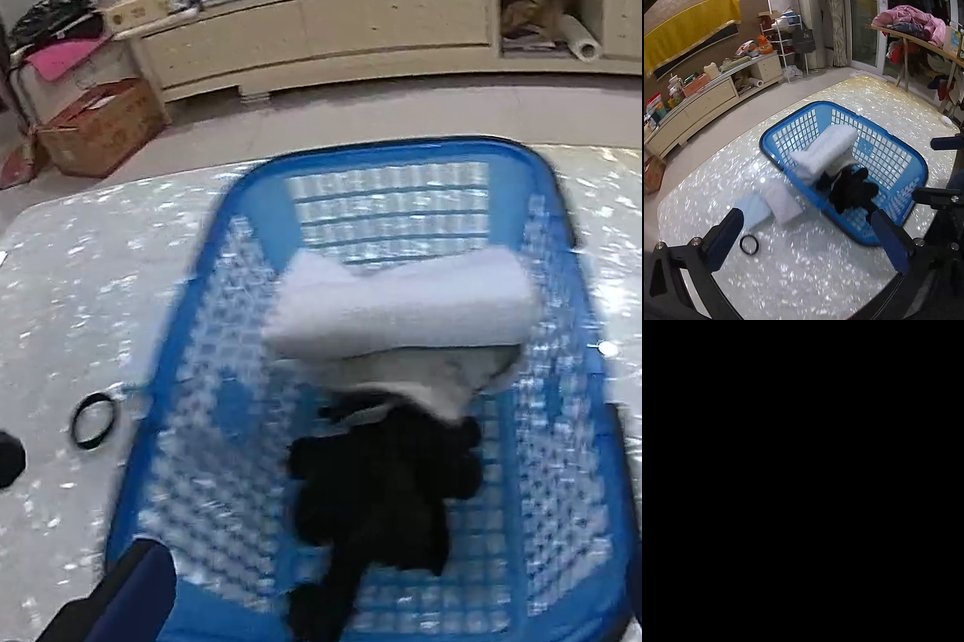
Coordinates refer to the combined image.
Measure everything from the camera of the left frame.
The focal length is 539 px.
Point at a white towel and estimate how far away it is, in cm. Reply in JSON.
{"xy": [400, 306], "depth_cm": 24.7}
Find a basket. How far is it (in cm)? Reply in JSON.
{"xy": [584, 491], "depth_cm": 18.8}
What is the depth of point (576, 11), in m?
1.431
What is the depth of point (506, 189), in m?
0.288
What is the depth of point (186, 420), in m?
0.218
